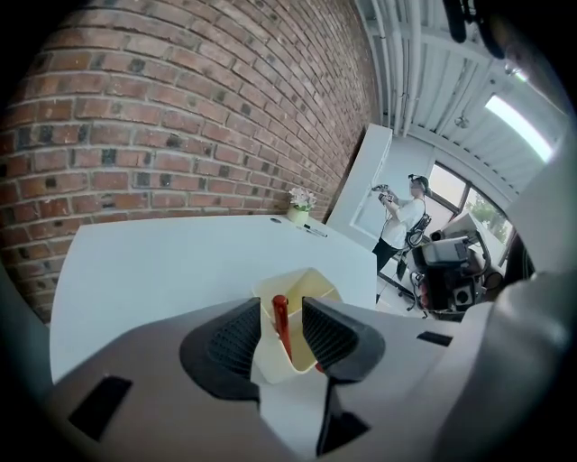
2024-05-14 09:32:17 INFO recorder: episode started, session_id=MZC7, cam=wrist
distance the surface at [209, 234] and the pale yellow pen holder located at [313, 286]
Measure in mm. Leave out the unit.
328

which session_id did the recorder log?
The logged session_id is MZC7.

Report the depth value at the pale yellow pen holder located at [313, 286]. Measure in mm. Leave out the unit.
202

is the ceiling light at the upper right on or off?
The ceiling light is on.

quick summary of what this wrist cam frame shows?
A black two-finger gripper is over a pale yellow container with a red object in it, on a white table by a brick wall, with a person and equipment in the background.

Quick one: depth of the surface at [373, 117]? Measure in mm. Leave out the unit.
1315

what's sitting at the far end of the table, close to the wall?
a small potted plant with pale flowers

